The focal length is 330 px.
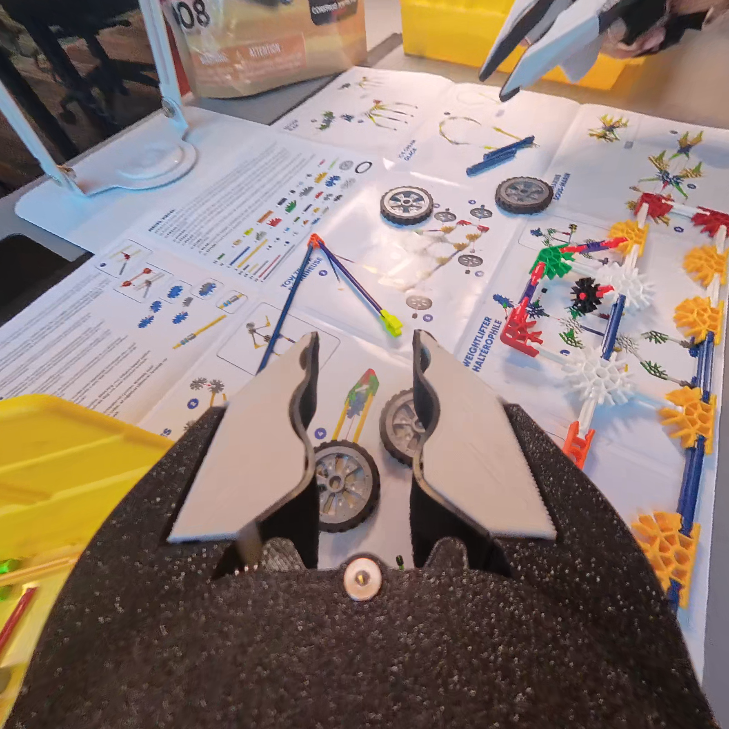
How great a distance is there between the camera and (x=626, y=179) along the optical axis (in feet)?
0.936

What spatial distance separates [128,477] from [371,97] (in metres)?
0.452

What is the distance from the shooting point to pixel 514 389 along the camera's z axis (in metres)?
0.193

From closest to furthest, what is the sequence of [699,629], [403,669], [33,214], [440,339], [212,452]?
[403,669] → [212,452] → [699,629] → [440,339] → [33,214]

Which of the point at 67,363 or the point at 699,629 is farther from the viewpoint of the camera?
the point at 67,363

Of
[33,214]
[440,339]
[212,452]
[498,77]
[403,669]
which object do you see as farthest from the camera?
[498,77]

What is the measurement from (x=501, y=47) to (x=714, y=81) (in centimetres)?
31.0

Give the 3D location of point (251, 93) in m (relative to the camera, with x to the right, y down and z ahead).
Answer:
(-0.136, -0.328, 0.413)

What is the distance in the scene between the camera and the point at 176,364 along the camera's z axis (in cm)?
21.8

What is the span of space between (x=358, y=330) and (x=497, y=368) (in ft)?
0.305

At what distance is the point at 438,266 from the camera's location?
0.249 m

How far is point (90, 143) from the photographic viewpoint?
180.7 centimetres

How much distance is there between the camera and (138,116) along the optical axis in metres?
1.864

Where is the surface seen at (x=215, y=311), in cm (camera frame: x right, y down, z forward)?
(-10.7, -3.7, 24.1)

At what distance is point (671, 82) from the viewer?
1.203 feet

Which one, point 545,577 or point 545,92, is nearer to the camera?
point 545,577

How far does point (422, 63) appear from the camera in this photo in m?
0.437

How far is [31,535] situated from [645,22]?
18.31 inches

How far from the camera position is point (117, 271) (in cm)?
26.7

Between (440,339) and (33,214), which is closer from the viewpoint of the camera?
(440,339)

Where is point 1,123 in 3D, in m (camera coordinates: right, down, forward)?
(-2.169, -1.437, 2.070)

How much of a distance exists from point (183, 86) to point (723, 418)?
68.9 cm

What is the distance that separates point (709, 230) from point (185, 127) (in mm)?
496
